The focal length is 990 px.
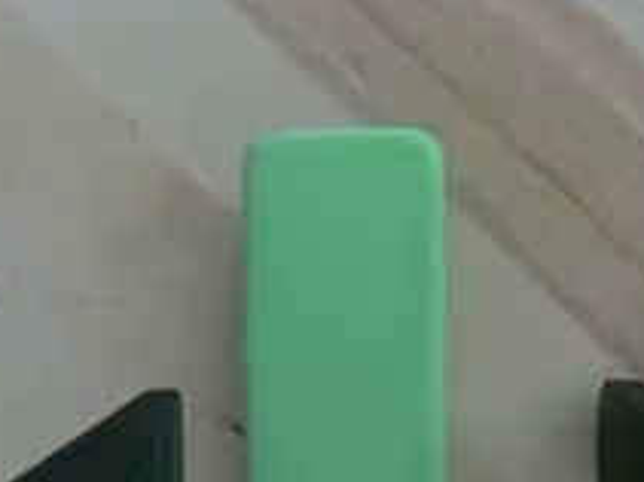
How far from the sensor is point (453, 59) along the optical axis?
111 millimetres

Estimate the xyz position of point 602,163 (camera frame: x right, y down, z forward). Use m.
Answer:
(0.030, -0.008, 0.109)

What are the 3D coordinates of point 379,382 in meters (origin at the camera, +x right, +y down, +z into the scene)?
(0.006, 0.015, 0.104)

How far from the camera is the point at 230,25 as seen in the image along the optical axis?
0.115m

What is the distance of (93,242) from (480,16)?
0.052m

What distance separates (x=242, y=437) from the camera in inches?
4.58

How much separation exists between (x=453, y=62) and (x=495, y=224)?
0.060ft

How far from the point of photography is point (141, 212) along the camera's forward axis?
4.61 inches

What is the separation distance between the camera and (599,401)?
110mm

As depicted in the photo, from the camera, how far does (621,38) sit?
0.354 ft

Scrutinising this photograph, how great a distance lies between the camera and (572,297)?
11.0 centimetres

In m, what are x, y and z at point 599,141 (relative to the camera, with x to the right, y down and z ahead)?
(0.030, -0.011, 0.109)

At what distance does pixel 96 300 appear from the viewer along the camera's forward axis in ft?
0.389

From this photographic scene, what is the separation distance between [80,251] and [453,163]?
45 millimetres

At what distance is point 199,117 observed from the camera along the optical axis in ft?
0.379

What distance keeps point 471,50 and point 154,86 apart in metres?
0.036
